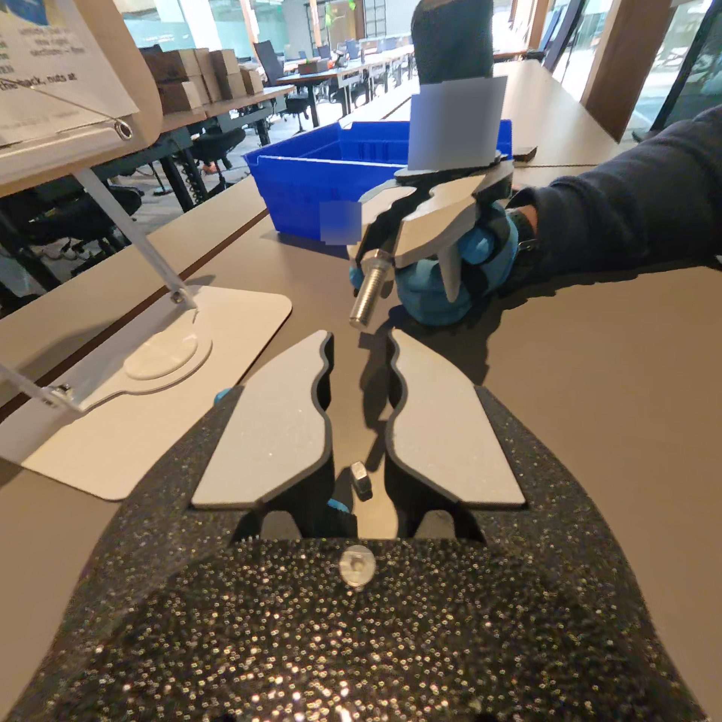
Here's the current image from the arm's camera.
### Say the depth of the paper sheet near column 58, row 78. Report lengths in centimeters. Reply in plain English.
In camera coordinates, the paper sheet near column 58, row 78 has a depth of 21.1 centimeters.

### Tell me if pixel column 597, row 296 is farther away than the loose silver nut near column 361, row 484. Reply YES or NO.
YES

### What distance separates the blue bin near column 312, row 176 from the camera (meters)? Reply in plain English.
The blue bin near column 312, row 176 is at a depth of 0.353 meters.

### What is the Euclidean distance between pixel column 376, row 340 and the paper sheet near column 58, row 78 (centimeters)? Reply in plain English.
Measured in 3D, the distance from pixel column 376, row 340 to the paper sheet near column 58, row 78 is 29.4 centimeters.

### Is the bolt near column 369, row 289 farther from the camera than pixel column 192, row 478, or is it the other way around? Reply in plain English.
Of the two, the bolt near column 369, row 289 and pixel column 192, row 478, the farther is the bolt near column 369, row 289.

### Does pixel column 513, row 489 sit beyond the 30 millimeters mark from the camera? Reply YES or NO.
YES

